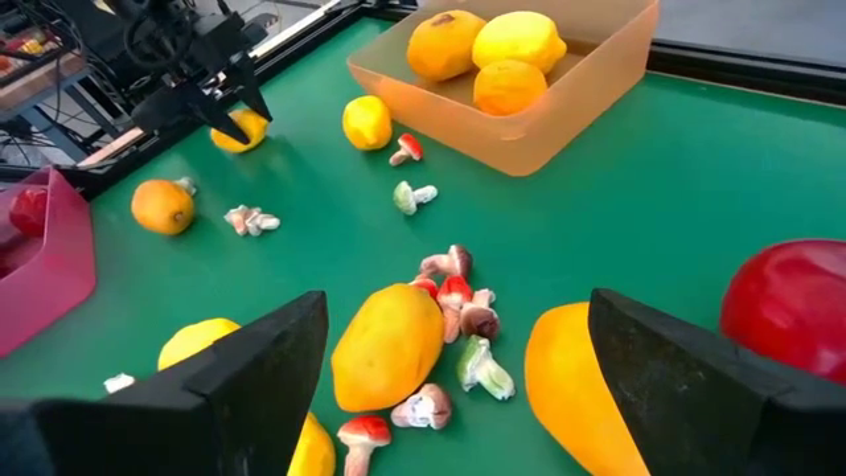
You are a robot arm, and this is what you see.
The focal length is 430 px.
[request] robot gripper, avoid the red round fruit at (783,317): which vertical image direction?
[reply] Up.
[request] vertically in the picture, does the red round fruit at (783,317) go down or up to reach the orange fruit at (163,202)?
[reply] Up.
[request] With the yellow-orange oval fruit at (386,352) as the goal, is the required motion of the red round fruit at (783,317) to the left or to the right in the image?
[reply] Left.
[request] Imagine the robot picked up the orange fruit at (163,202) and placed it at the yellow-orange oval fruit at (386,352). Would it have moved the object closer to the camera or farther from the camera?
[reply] Closer.
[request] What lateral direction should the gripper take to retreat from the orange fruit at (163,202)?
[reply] Right.
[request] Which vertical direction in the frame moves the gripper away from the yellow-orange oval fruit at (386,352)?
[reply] Up.
